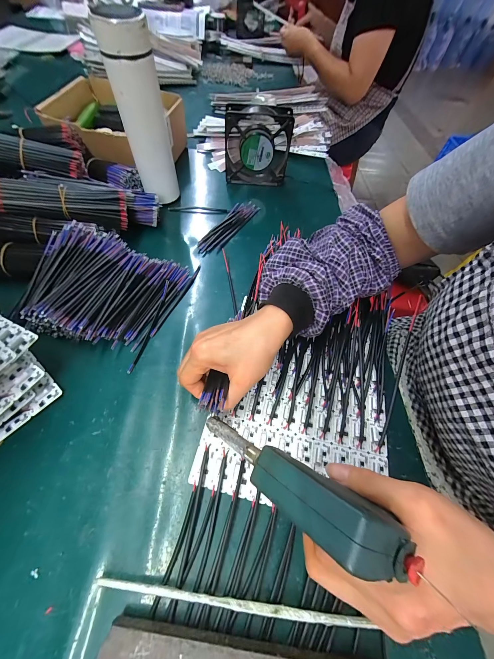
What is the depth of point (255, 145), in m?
0.462
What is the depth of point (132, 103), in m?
0.357
